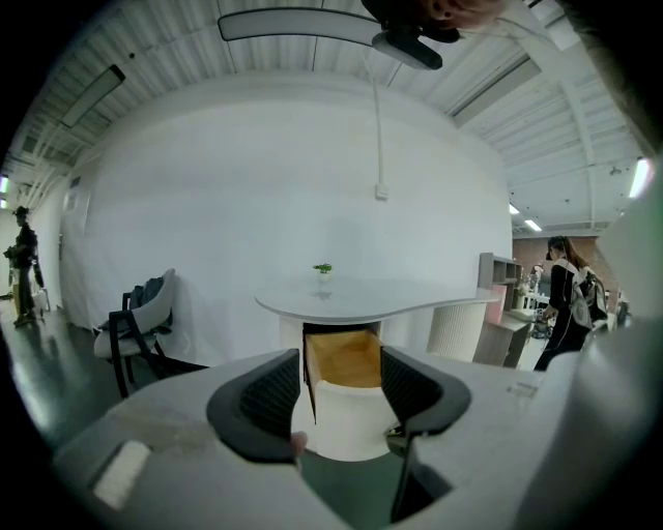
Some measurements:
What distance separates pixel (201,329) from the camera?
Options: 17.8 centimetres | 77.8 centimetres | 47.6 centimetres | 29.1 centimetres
77.8 centimetres
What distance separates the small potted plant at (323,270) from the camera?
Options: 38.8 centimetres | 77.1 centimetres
77.1 centimetres
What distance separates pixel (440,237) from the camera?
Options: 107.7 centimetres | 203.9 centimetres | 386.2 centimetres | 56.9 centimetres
107.7 centimetres
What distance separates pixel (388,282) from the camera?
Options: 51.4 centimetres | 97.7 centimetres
97.7 centimetres
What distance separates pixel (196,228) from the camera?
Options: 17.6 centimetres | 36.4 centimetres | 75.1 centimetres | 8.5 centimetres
75.1 centimetres
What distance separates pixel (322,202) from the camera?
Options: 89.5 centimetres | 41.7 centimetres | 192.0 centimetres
89.5 centimetres
